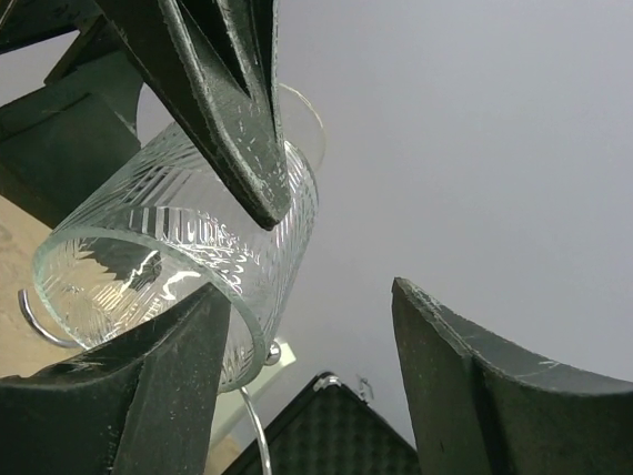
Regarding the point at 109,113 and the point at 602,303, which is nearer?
the point at 109,113

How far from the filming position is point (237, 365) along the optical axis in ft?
0.416

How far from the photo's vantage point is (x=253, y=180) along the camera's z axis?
0.115 meters

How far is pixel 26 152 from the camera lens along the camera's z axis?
0.145 meters

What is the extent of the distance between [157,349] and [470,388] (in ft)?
0.192

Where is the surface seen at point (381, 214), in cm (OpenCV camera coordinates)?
(9.3, -3.3, 63.0)

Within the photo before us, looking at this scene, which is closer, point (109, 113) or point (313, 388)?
point (109, 113)

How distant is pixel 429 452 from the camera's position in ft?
0.329

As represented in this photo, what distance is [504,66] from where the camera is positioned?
58.1 cm

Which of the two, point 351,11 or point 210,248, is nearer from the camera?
point 210,248

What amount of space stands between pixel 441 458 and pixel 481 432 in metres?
0.027

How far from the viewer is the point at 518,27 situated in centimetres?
56.7

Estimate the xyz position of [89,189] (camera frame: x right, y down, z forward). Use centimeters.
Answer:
(-8.2, -1.7, 15.7)

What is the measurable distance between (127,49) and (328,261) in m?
0.558

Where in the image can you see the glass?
(172, 261)

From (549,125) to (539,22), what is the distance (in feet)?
0.435

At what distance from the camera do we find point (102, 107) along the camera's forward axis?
6.69 inches

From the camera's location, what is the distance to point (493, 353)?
0.082m
